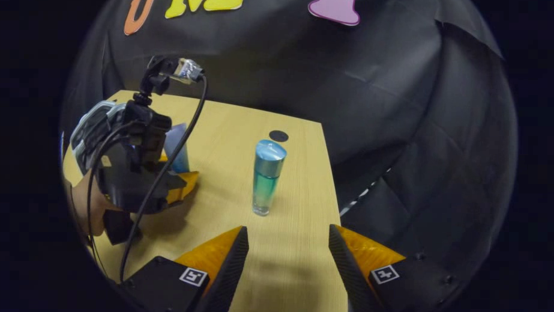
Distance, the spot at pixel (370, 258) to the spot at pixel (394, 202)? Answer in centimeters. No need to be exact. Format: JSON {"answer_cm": 83}
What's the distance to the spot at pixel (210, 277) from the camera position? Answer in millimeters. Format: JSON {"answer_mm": 78}
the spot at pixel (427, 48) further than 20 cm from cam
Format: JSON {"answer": true}
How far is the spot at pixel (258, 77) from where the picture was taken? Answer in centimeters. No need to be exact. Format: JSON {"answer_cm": 64}
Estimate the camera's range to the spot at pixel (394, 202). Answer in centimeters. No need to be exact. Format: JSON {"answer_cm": 75}
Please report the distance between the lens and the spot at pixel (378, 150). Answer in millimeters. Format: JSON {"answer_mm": 789}
